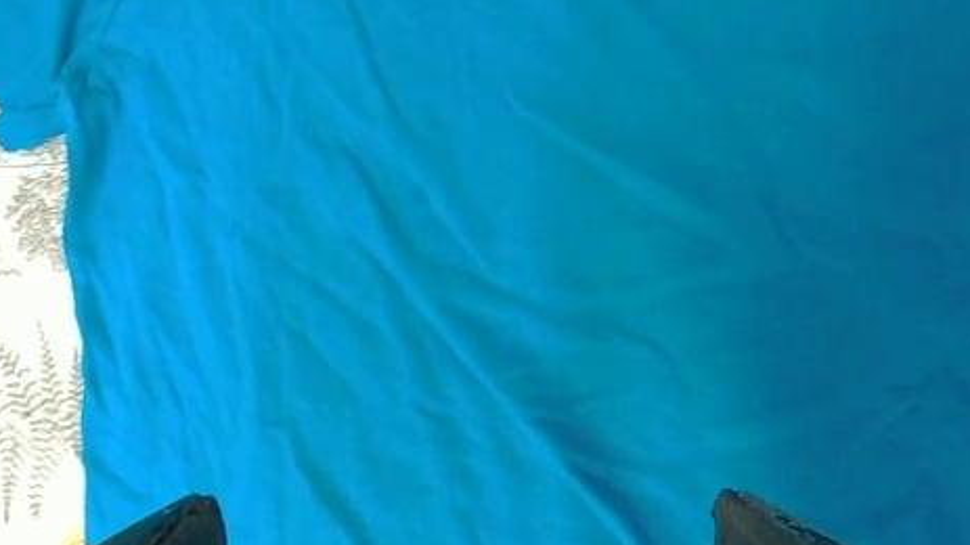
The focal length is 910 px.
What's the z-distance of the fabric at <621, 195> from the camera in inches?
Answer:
Looks like 11.6 inches.
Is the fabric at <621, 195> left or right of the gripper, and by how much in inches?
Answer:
About 1.9 inches right, I think.
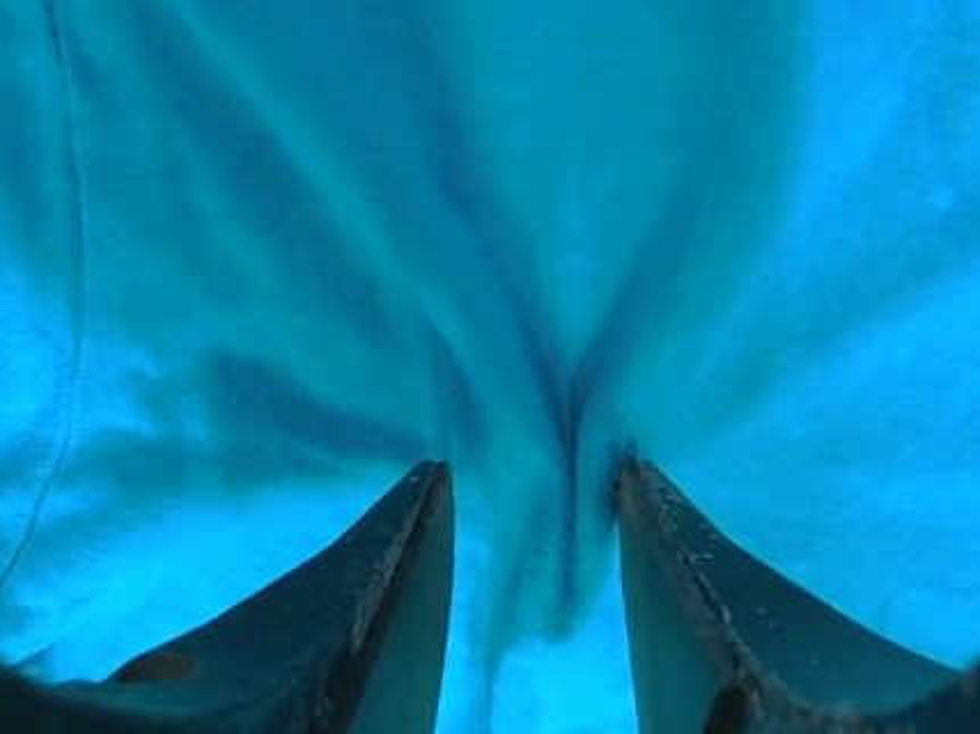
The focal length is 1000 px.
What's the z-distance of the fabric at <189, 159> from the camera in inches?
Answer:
Looks like 5.1 inches.
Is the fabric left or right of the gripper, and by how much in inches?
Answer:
About 1.8 inches left, I think.
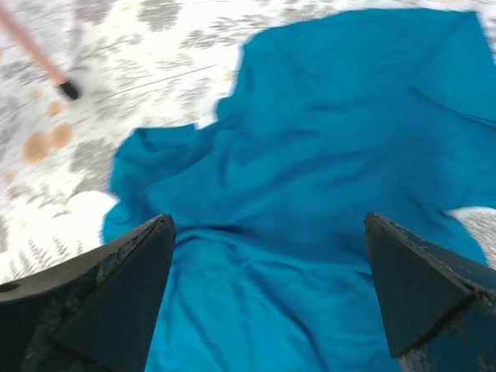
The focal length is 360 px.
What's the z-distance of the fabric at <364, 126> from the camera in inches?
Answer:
Looks like 13.2 inches.
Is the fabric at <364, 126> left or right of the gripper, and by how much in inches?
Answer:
About 3.5 inches right, I think.
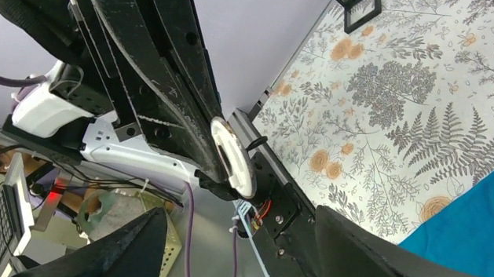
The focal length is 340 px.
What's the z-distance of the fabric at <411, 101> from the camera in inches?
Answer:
Looks like 18.0 inches.
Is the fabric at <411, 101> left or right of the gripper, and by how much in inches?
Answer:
About 9.0 inches right, I think.
